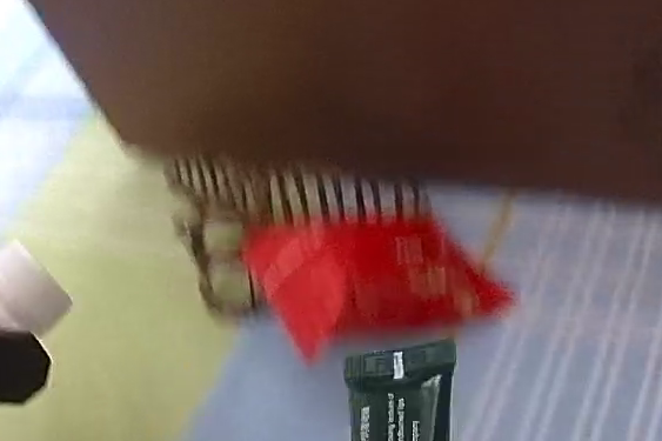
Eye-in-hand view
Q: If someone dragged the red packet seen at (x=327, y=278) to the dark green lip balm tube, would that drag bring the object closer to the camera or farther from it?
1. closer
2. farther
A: 1
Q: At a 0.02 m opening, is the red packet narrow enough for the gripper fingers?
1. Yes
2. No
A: 2
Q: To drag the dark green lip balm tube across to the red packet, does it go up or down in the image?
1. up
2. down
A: 1
